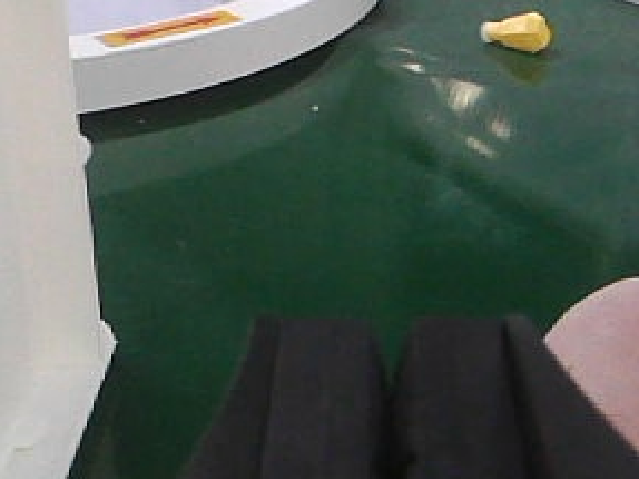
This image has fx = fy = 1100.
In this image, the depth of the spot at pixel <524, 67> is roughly 670 mm.
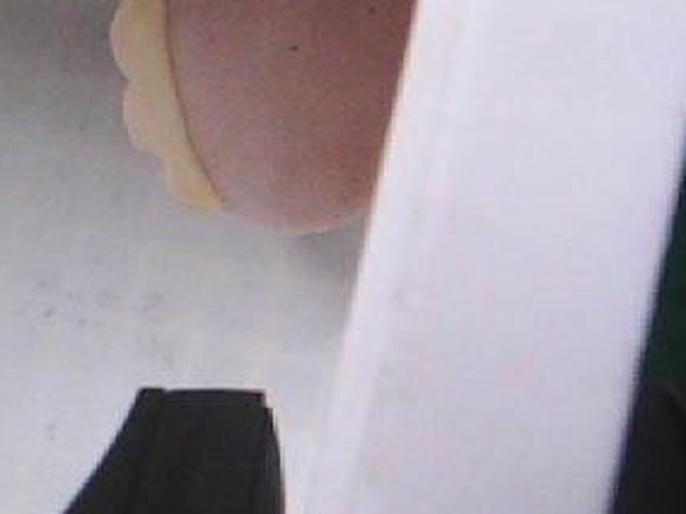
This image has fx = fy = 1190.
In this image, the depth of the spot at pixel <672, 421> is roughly 105 mm.
